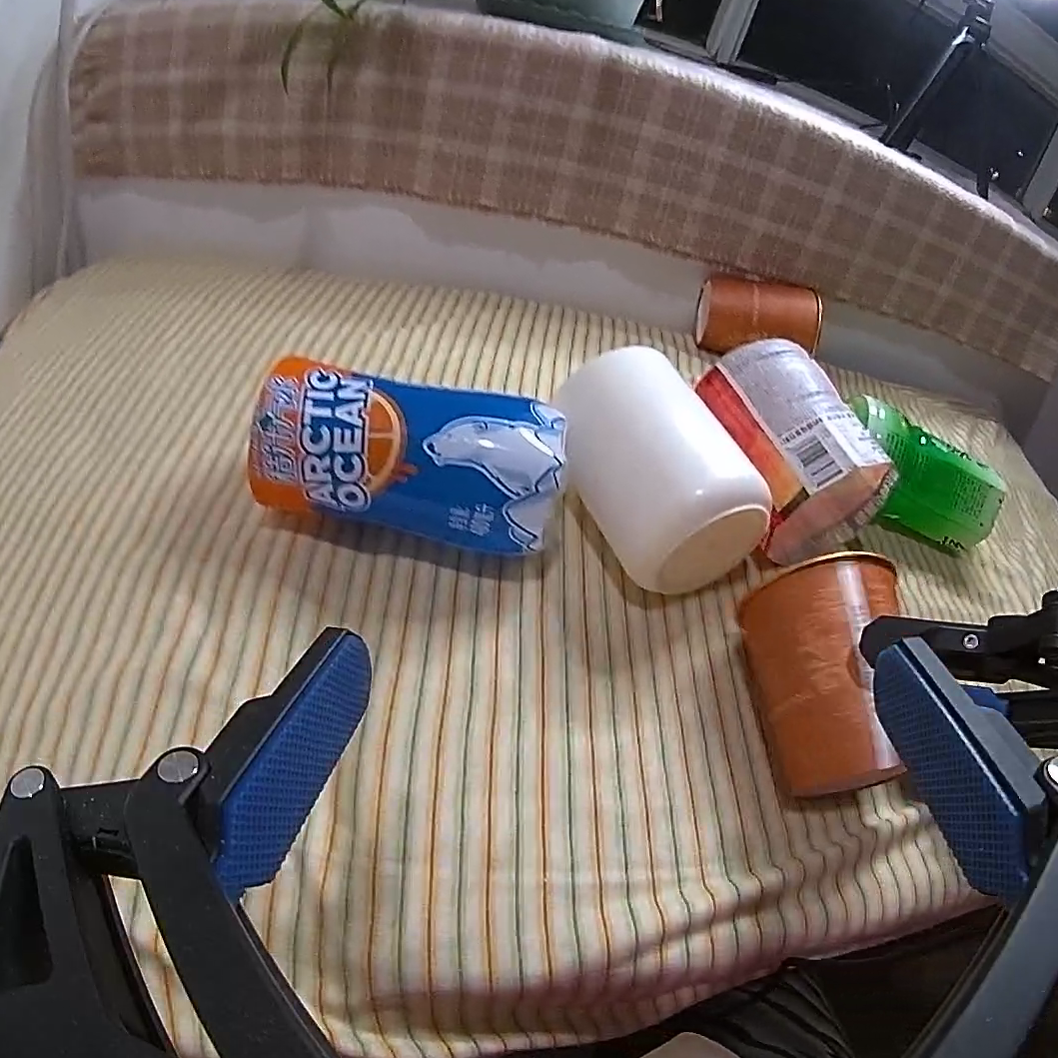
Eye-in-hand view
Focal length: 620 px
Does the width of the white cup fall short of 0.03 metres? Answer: no
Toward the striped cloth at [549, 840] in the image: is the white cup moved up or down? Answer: down
